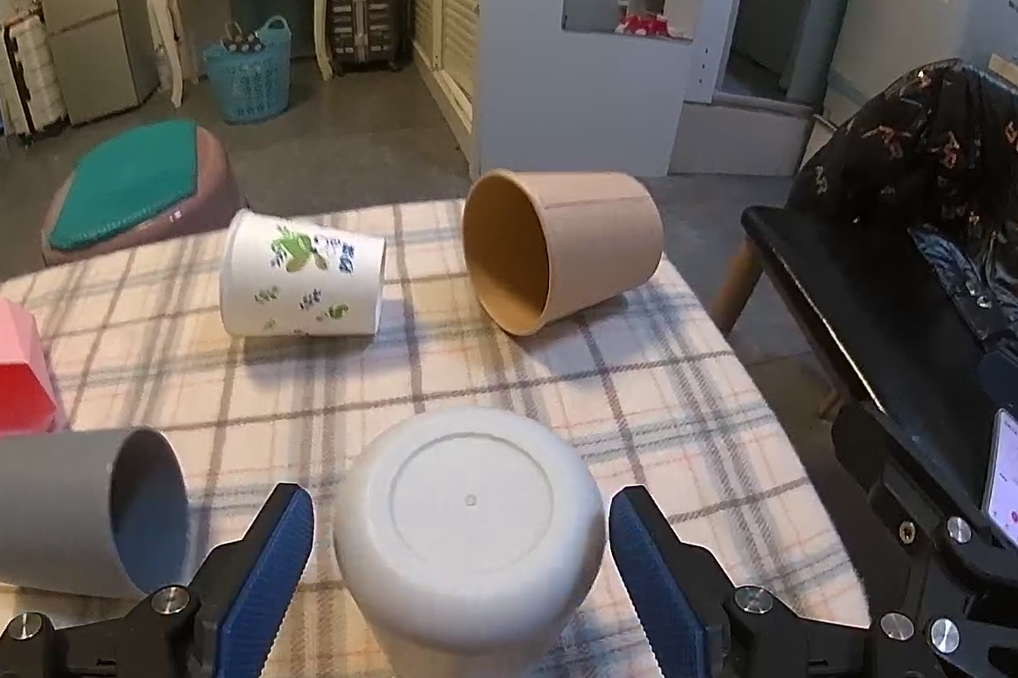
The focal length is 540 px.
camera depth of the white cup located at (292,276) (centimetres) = 25.4
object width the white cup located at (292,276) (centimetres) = 5.8
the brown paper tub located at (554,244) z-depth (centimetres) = 24.2
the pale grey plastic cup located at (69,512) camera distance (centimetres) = 14.7
